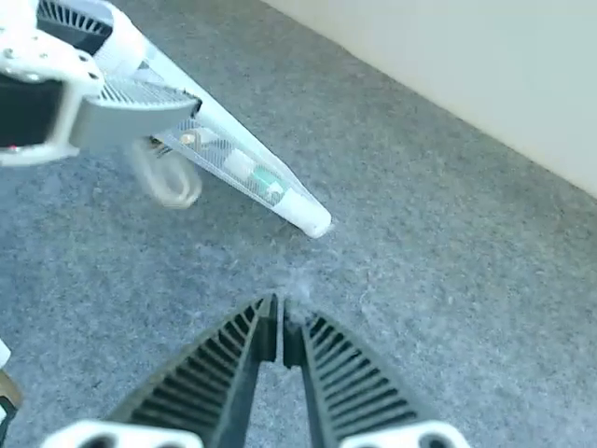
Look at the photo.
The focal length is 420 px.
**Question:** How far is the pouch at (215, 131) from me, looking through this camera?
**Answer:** Around 0.24 m.

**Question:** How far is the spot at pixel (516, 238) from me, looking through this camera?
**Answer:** Around 0.41 m.

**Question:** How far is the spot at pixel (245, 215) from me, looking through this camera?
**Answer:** Around 0.36 m.

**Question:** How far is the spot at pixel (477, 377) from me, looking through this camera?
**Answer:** Around 0.31 m.

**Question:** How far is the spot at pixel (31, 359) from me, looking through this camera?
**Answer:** Around 0.26 m.

